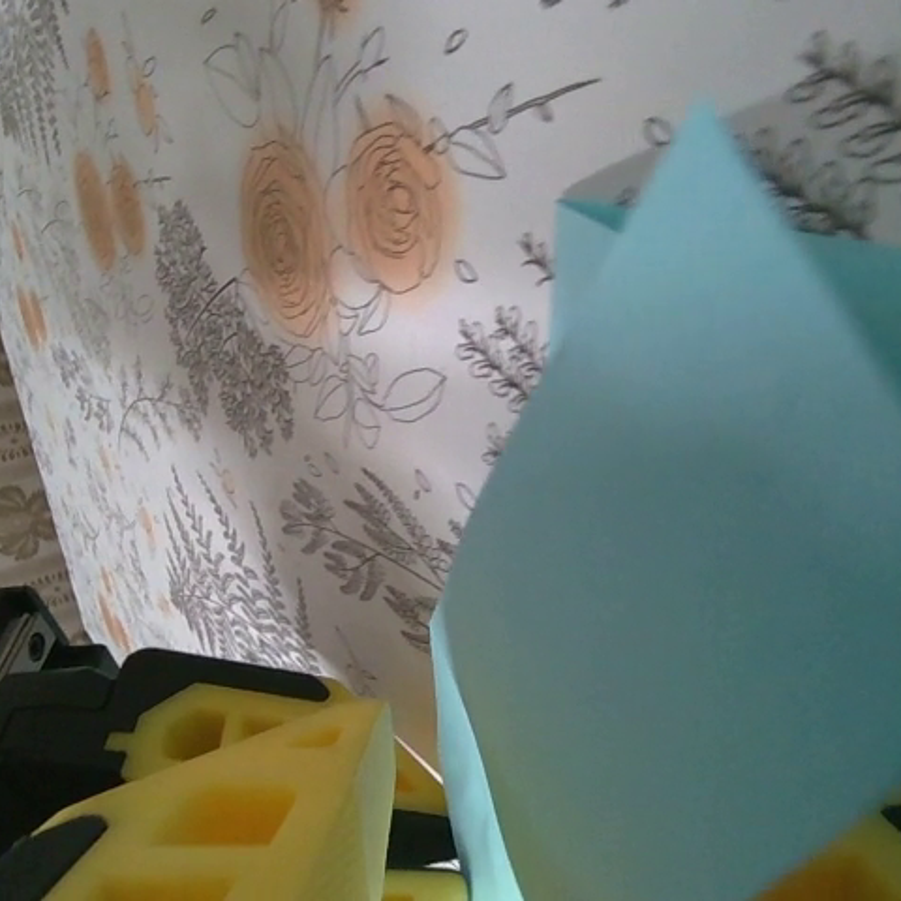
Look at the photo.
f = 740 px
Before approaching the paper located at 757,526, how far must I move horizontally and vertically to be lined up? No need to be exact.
Right: 24 millimeters, then up: 37 millimeters
